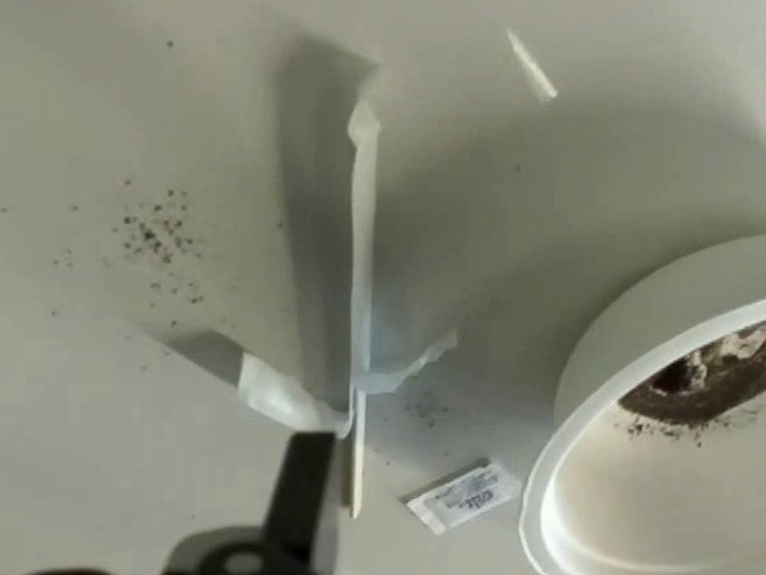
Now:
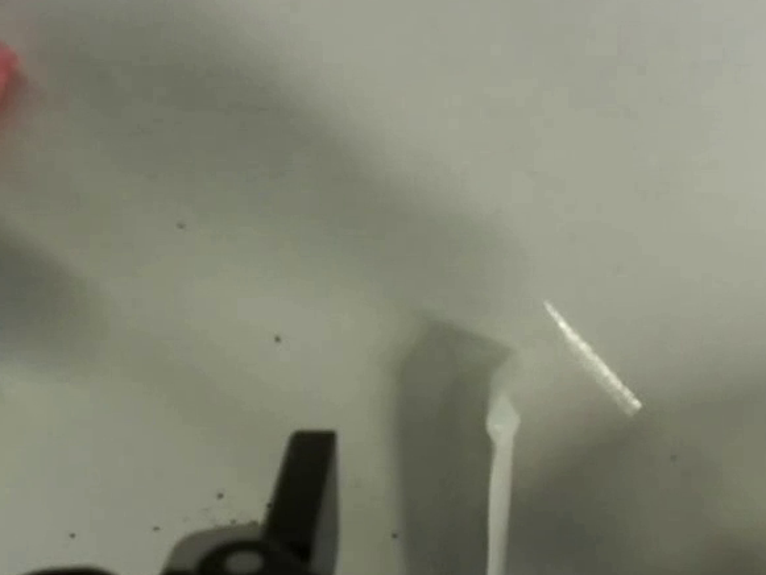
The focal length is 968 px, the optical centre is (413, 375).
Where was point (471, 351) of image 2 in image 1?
[341, 65]
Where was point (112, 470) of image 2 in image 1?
[34, 154]
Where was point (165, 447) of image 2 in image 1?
[78, 136]
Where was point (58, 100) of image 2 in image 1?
out of view
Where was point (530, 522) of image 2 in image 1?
[396, 219]
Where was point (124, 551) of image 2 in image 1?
[50, 226]
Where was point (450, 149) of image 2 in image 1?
out of view
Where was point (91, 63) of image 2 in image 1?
out of view
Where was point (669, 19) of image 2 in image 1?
out of view
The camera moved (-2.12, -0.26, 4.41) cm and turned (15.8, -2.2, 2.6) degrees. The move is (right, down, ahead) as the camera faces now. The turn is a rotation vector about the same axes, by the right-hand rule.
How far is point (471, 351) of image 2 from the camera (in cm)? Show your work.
Match in image 1: (341, 65)
Lens distortion: small
With the camera's turn undone = (341, 65) rotated by (-15.8, 2.2, -2.6) degrees = (374, 345)
Disparity in x = 374 − 471 = -97 px
Pixels from centre = 374 − 413 = -39 px
Depth = (focal length × move right − pixels from centre × move ahead) / disparity = (968 × (-2.12) − (-39) × 4.41) / (-97) = (-2052.16 − (-171.99)) / (-97) = -1880.17 / (-97) = 19.4 cm
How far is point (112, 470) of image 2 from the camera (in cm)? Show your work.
Match in image 1: (34, 154)
Lens distortion: small
With the camera's turn undone = (34, 154) rotated by (-15.8, 2.2, -2.6) degrees = (81, 442)
Disparity in x = 81 − 112 = -31 px
Pixels from centre = 81 − 413 = -332 px
Depth = (focal length × move right − pixels from centre × move ahead) / disparity = (968 × (-2.12) − (-332) × 4.41) / (-31) = (-2052.16 − (-1464.12)) / (-31) = -588.04 / (-31) = 19.0 cm
